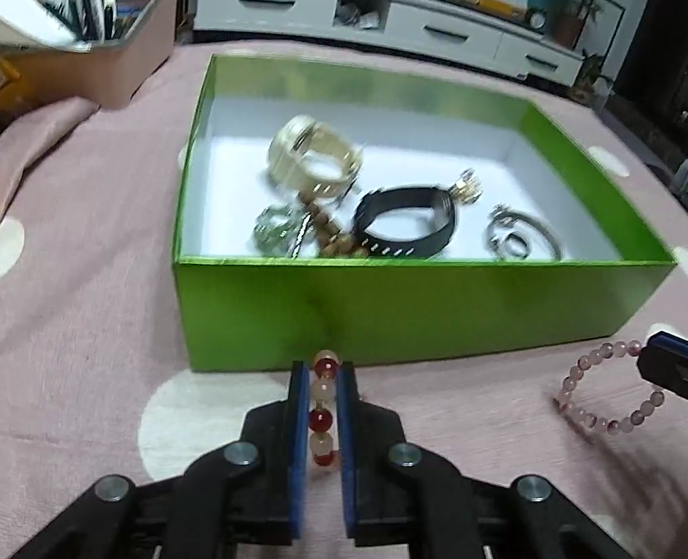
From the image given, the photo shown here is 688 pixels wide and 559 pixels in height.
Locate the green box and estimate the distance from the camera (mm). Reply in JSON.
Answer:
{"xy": [388, 312], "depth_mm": 166}

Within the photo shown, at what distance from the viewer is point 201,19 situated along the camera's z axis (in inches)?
56.53

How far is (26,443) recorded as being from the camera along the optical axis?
0.430ft

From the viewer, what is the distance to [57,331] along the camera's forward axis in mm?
170

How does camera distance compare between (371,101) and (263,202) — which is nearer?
(263,202)

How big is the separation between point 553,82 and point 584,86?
33.0 cm

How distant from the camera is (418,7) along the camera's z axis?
5.117 ft

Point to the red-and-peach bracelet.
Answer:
(324, 418)

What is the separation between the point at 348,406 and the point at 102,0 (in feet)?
1.351

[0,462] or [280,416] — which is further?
[0,462]

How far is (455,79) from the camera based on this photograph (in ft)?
1.724

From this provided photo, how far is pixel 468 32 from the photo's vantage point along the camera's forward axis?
167.4 centimetres

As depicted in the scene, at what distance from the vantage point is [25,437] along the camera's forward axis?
13.2 cm

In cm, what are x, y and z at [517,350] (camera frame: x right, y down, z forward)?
(10.1, 4.1, 22.5)

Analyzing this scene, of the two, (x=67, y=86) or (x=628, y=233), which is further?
(x=67, y=86)

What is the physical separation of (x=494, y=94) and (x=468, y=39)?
1.770 m

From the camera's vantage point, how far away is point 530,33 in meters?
1.701

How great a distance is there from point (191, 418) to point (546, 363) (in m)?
0.194

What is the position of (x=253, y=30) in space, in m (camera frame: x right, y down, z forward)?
(-0.376, -1.068, 1.535)
